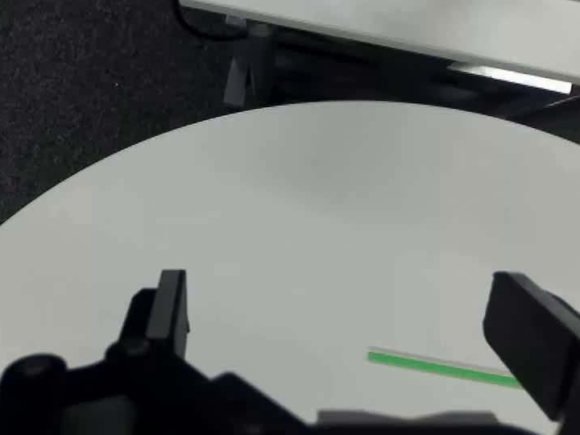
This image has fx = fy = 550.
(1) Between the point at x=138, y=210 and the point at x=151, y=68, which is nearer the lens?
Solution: The point at x=138, y=210
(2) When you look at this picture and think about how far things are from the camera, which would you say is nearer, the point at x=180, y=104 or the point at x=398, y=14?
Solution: The point at x=398, y=14
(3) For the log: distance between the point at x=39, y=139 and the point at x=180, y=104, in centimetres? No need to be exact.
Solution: 35 cm
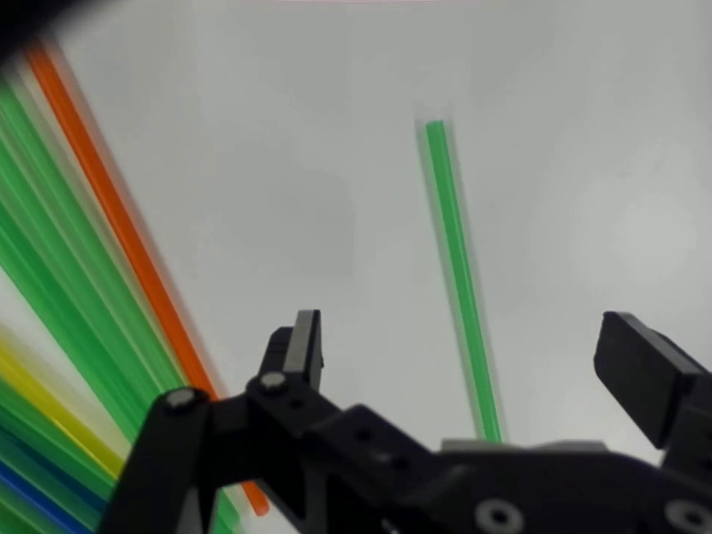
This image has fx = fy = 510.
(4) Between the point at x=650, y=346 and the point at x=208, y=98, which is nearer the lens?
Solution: The point at x=650, y=346
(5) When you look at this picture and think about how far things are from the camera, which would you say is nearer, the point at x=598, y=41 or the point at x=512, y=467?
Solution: The point at x=512, y=467
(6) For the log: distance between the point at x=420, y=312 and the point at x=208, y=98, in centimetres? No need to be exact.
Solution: 13 cm
